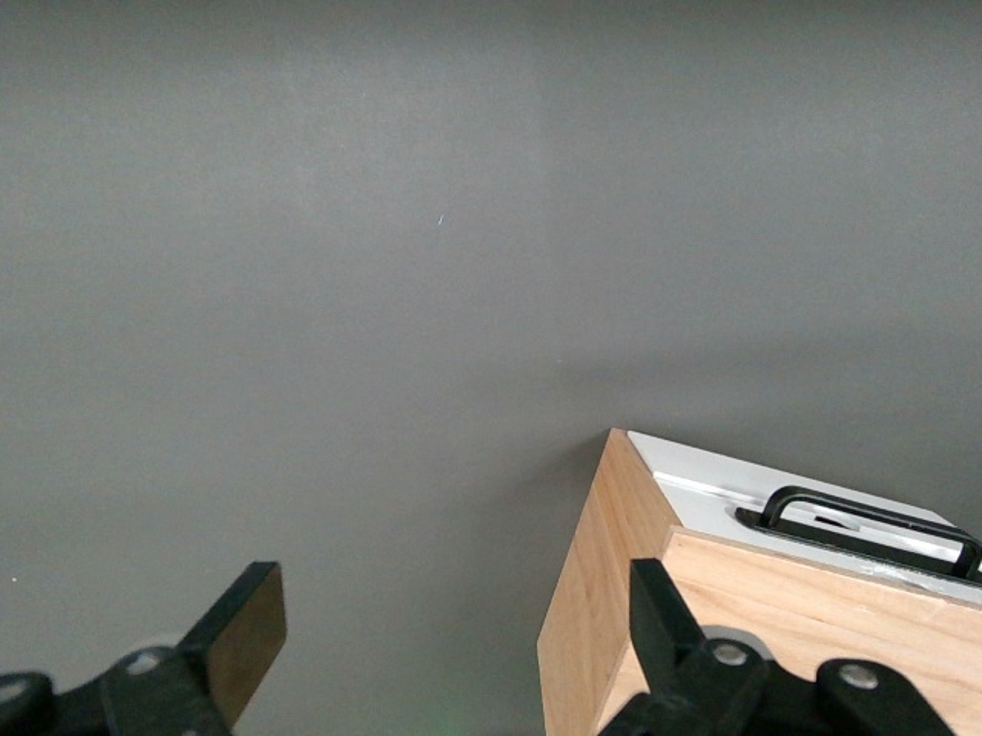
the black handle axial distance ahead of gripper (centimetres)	25.7
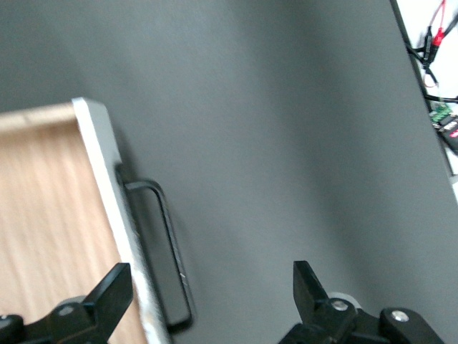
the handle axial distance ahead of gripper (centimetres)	8.9
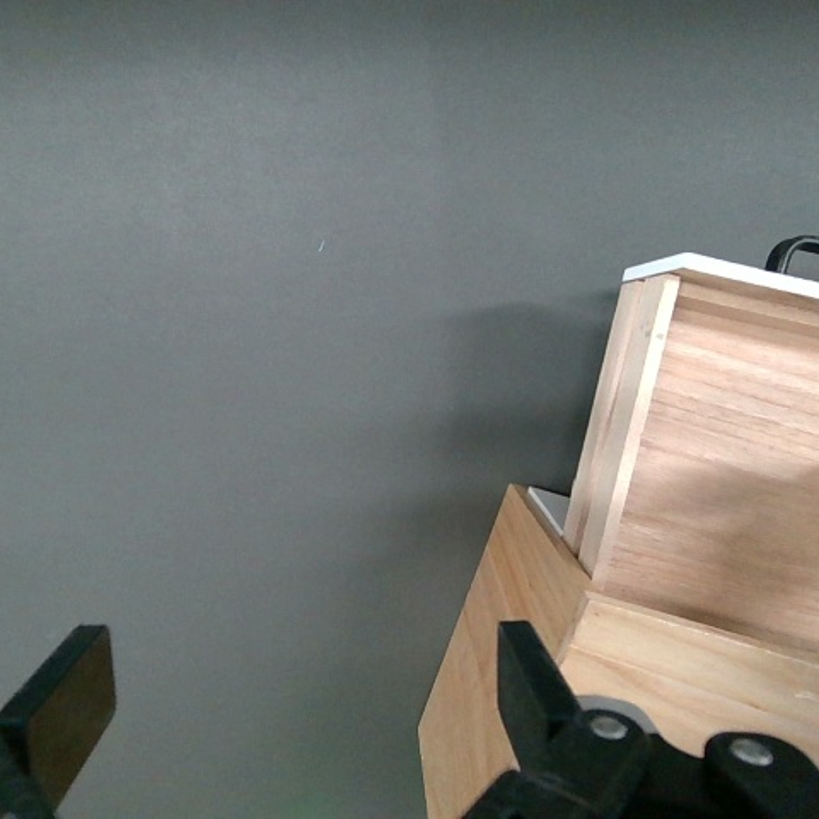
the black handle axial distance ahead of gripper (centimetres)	25.7
